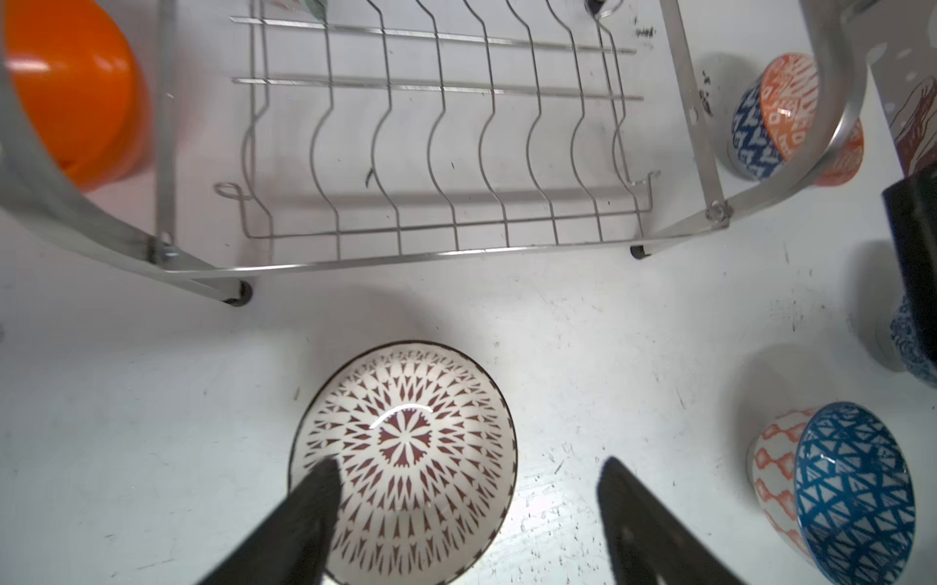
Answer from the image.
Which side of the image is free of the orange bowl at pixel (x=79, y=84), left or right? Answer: right
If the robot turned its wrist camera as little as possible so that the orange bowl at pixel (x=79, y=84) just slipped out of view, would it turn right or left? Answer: right
